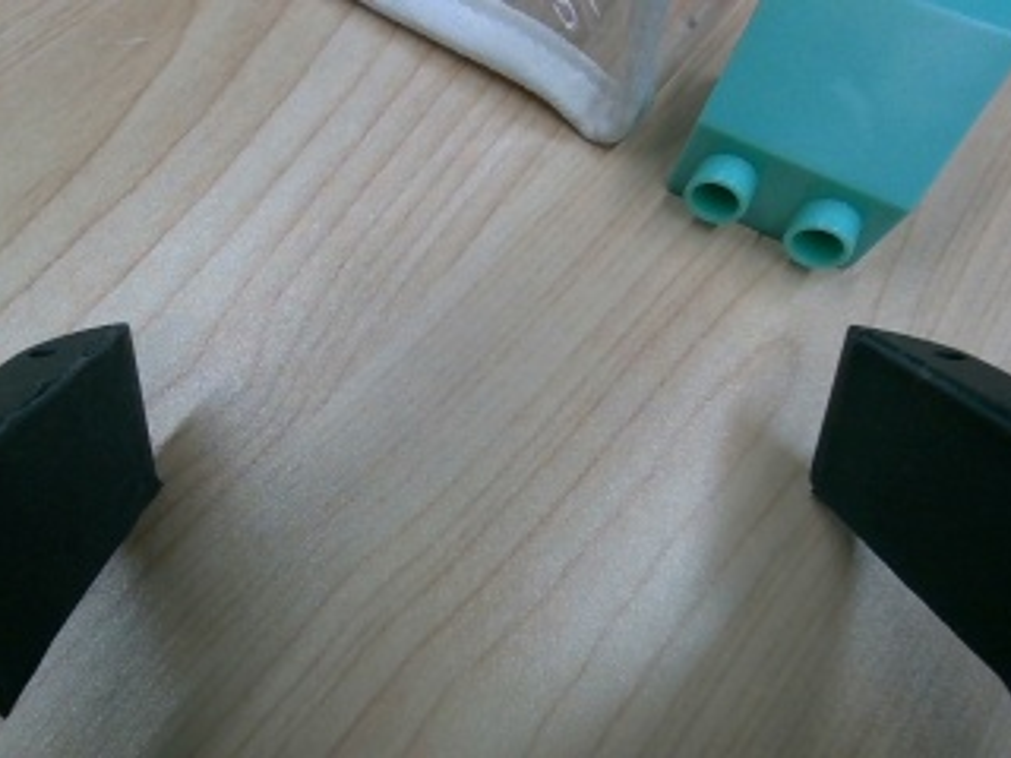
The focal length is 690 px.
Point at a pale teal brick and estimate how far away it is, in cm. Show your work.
Position in the image: (860, 108)
Endpoints: (741, 42), (953, 154)
Span in the image = sqrt((953 - 741)^2 + (154 - 42)^2) = 240 px
True span: about 3.2 cm
Depth = focal length * true span / span in the image = 690 * 3.2 / 240 = 9.2 cm
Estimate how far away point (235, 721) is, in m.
0.08
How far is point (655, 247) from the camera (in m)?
0.11
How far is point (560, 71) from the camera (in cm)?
11.5
